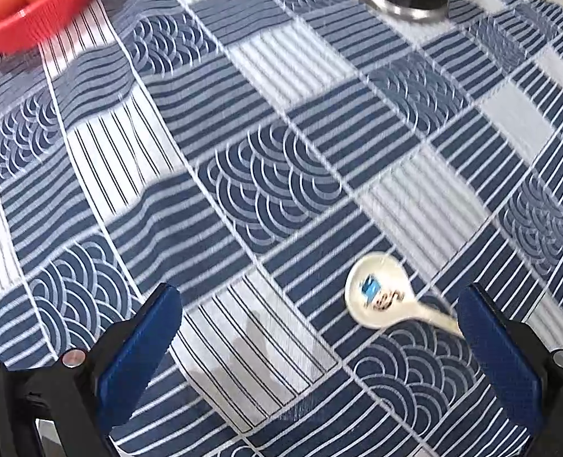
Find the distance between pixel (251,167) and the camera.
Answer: 21.4 centimeters
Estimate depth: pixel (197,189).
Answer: 20.7 centimeters
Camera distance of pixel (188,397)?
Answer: 17.2 centimeters
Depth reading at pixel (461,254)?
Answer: 20.7 centimeters
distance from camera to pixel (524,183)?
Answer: 22.7 centimeters
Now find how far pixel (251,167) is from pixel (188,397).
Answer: 14.4 centimeters
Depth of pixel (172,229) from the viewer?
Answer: 19.9 centimeters
